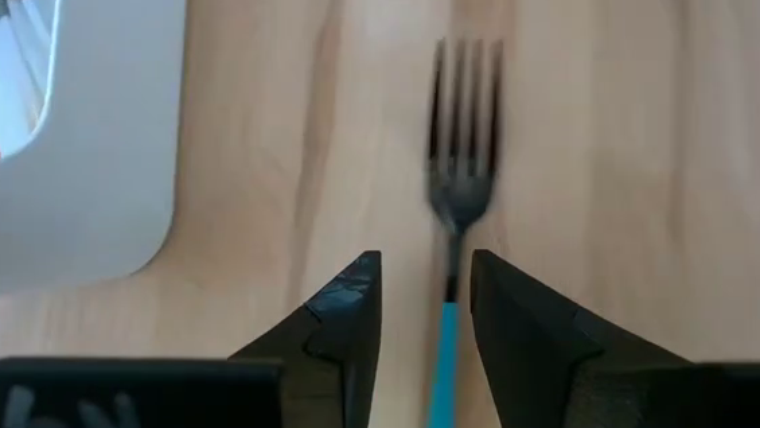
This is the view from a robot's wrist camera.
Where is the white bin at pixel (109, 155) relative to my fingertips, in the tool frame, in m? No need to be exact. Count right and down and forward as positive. -0.09, -0.02, 0.03
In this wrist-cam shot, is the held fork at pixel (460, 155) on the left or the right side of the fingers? right
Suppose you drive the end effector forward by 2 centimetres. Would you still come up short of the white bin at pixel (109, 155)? yes
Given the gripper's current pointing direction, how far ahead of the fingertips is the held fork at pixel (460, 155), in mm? 43
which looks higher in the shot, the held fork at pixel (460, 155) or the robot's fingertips the held fork at pixel (460, 155)
